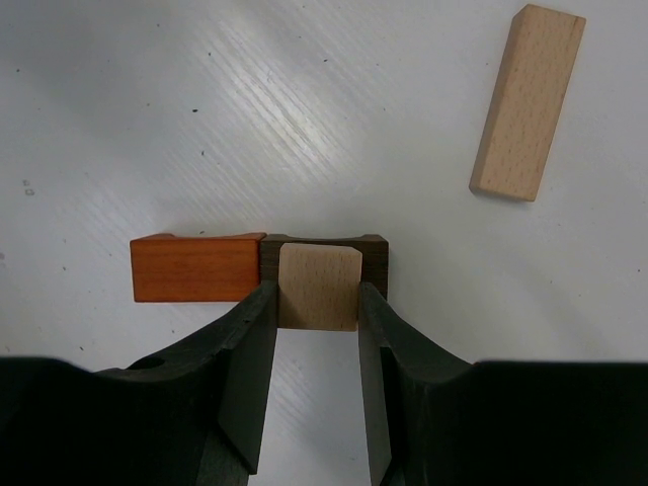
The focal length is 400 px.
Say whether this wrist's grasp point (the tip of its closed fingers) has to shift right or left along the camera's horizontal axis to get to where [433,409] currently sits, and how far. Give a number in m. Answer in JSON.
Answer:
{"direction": "right", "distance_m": 0.018}

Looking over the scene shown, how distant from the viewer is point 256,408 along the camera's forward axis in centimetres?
11.0

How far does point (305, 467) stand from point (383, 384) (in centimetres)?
18.9

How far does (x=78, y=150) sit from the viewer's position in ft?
0.668

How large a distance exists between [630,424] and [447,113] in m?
0.194

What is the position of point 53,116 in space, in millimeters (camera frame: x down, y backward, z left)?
(-63, -201, 143)

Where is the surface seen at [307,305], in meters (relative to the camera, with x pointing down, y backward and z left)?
(0.024, -0.144, 0.009)

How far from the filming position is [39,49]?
197mm

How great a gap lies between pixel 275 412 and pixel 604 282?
0.644 feet

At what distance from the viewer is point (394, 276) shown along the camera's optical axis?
0.214 m

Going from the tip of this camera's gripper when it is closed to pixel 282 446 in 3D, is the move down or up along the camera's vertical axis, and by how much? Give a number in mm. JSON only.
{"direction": "down", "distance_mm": 99}

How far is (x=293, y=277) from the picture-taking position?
143 millimetres

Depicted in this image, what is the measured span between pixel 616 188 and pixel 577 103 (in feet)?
0.164

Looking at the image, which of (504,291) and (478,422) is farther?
(504,291)

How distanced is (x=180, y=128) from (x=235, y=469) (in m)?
0.168

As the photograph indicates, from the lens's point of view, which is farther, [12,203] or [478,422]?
[12,203]

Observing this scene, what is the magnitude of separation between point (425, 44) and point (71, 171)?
19.4 centimetres

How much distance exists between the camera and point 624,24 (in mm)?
200

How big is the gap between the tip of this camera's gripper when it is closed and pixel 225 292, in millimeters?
57

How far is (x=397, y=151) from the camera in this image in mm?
206

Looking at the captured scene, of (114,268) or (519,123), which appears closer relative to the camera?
(519,123)

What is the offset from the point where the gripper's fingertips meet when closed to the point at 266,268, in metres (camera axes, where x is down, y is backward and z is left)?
(-0.006, -0.034, 0.024)

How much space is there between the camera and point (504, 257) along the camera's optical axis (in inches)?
8.41

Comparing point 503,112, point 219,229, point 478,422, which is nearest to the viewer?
point 478,422

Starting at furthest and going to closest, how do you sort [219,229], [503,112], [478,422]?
[219,229] > [503,112] > [478,422]

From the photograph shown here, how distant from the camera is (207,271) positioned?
18.3 cm

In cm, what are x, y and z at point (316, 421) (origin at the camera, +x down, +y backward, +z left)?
(10.3, -22.4, 0.9)
